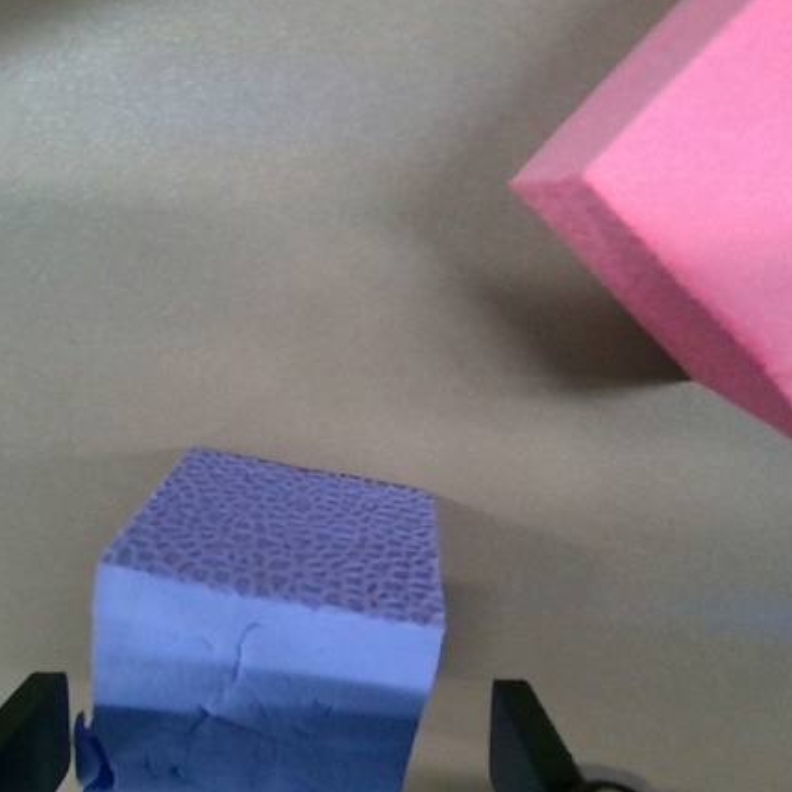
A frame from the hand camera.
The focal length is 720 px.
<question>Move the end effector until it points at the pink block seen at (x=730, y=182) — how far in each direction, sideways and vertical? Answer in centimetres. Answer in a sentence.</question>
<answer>Aligning the claw with the pink block seen at (x=730, y=182) in the gripper frame takes 6.2 cm to the right and 10.2 cm up.</answer>
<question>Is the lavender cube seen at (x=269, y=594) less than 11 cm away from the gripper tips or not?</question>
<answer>Yes.</answer>
